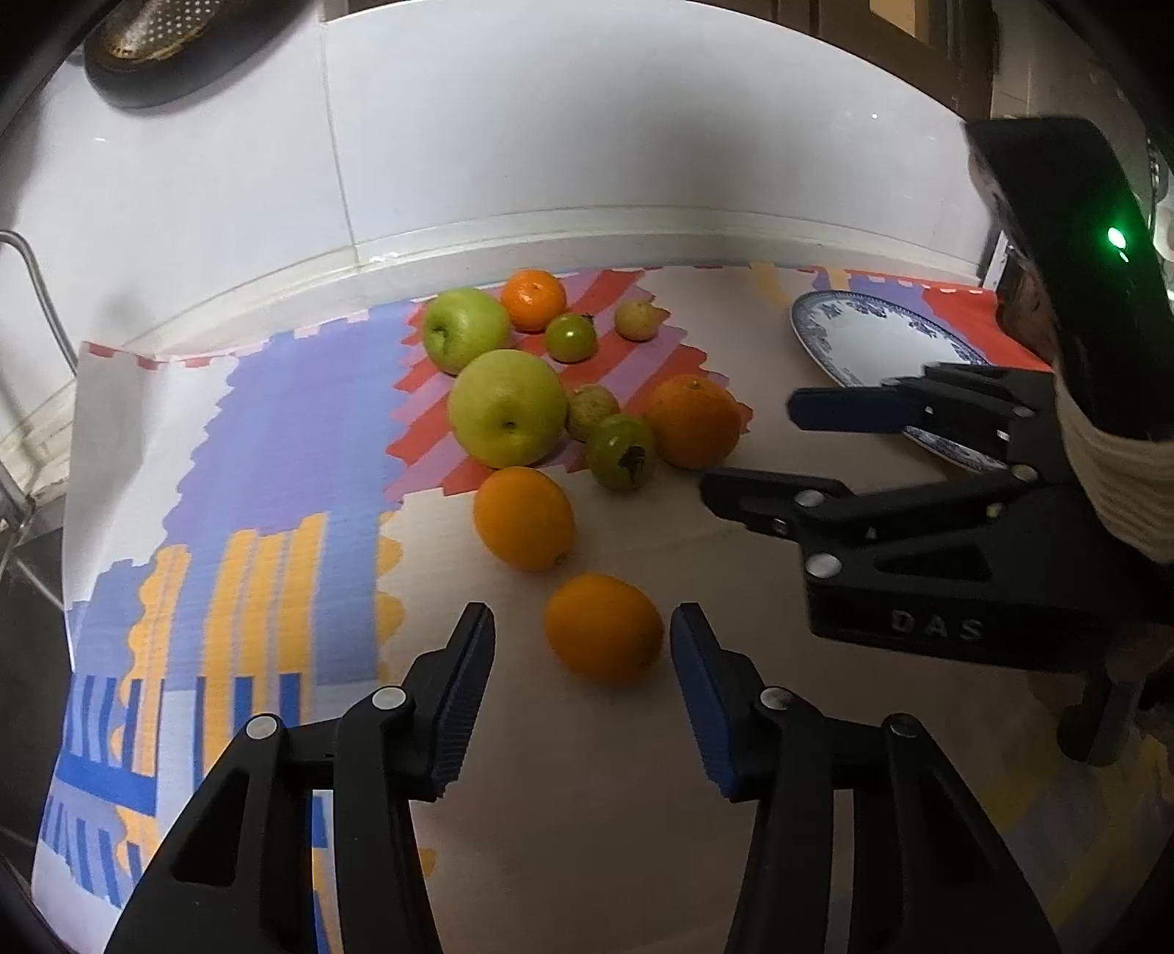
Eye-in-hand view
Not the length, the width: how wide is the green fruit at 621,445 in m? Answer in a sentence. I'd put it at 0.027m.
Not the length, the width: how wide is the orange fruit at 523,518 in m? Answer in a sentence. I'd put it at 0.034m.
Next, the distance between the green fruit at 621,445 and the blue-patterned plate at 862,339. I need it in m. Answer in a sentence. I'd say 0.244m.
